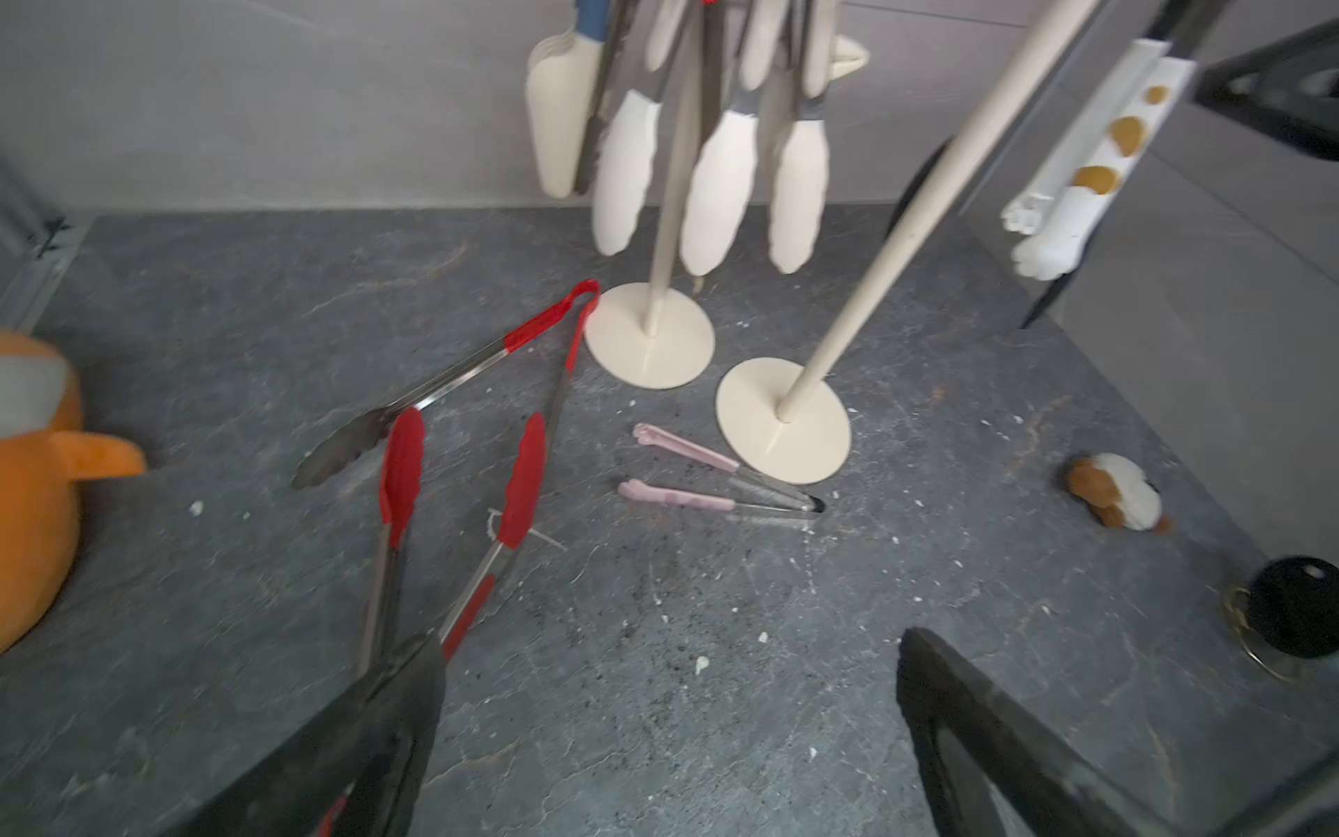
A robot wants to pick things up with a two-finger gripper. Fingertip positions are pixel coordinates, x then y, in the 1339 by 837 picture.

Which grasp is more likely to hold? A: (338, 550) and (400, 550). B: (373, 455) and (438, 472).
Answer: B

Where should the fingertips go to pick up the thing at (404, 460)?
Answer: [[371, 503], [422, 503]]

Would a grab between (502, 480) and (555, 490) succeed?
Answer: Yes

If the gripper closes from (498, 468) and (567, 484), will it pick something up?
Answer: Yes

